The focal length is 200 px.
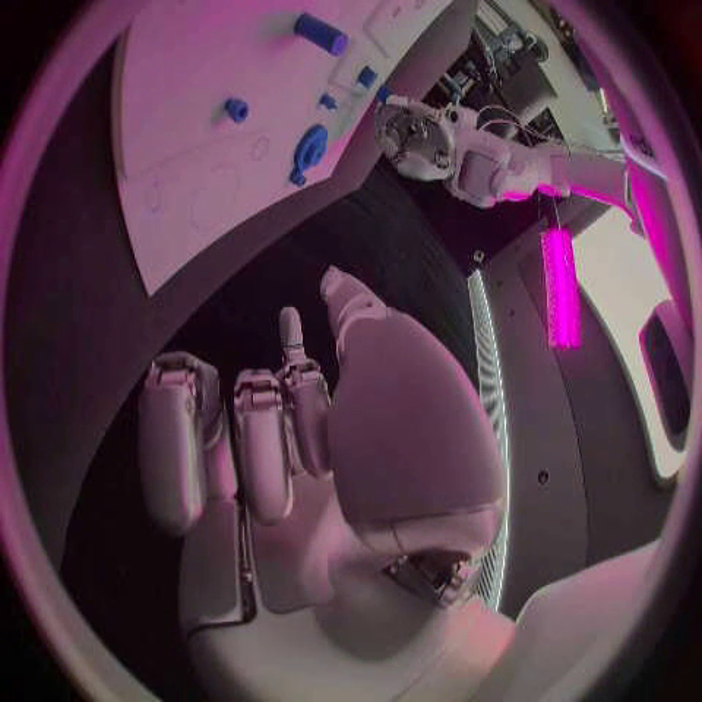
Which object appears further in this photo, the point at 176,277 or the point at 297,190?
the point at 297,190

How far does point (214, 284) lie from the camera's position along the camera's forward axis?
26.4cm

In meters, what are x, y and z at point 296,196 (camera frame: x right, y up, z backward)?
(-0.091, 0.231, -0.324)

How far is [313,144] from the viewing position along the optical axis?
209 mm

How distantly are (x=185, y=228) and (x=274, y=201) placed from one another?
15.4cm

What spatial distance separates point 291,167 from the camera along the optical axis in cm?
22.9

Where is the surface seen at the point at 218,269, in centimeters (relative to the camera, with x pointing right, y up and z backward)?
(-18.9, 9.7, -25.3)

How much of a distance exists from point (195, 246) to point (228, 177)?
0.228 ft

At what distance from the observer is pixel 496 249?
226.8cm

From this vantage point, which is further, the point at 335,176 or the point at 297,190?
the point at 335,176

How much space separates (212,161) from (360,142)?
0.394 metres

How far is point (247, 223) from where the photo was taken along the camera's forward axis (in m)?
0.248

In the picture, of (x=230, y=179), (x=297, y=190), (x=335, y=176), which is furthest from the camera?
(x=335, y=176)

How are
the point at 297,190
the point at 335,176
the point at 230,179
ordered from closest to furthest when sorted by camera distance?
the point at 230,179 < the point at 297,190 < the point at 335,176

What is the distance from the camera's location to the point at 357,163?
0.464m

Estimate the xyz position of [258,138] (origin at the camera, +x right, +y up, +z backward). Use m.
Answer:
(-0.083, 0.164, -0.138)

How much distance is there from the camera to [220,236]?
0.197 metres

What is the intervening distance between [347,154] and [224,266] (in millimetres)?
333

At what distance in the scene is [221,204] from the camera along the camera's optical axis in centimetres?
16.3

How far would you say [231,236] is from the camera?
0.768 feet

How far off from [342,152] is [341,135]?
3.12 inches

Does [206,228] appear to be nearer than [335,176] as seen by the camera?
Yes

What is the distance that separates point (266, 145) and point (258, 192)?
0.058 metres
